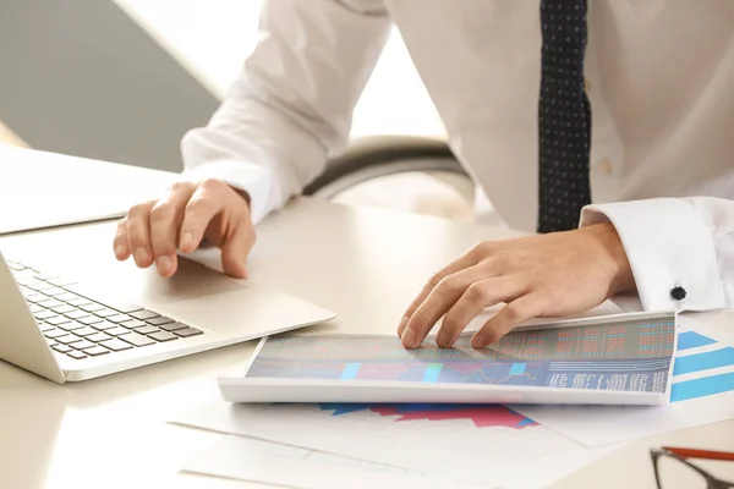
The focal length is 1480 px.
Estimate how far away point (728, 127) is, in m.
1.31
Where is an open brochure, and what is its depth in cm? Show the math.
Pixel: (472, 371)
Endpoints: (219, 382), (670, 360)
Apparent size = √((670 - 219)² + (382 - 360)²) = 452 px
True size ≈ 27.5 cm
Distance from the camera = focal length × true size / apparent size = 1480 × 27.5 / 452 = 90.0 cm
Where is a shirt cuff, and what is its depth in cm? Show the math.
Pixel: (666, 252)
Endpoints: (617, 203), (719, 307)
Apparent size = √((719 - 617)² + (307 - 203)²) = 146 px
True size ≈ 10.6 cm
Distance from the camera = focal length × true size / apparent size = 1480 × 10.6 / 146 = 107.5 cm
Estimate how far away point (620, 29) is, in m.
1.32
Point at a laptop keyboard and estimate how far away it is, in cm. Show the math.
Pixel: (91, 317)
Endpoints: (20, 287), (198, 334)
Apparent size = √((198 - 20)² + (334 - 287)²) = 184 px
True size ≈ 12.4 cm
Distance from the camera = focal length × true size / apparent size = 1480 × 12.4 / 184 = 99.7 cm
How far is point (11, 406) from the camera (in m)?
0.89
